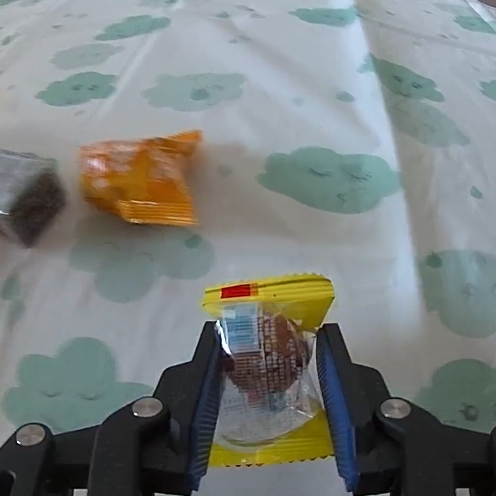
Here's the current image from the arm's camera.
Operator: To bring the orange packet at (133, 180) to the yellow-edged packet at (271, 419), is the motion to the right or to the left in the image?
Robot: right
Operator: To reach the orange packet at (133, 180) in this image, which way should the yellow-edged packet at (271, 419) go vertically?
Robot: up
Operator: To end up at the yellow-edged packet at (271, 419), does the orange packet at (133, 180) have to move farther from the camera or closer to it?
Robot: closer
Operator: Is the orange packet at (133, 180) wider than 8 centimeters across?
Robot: No
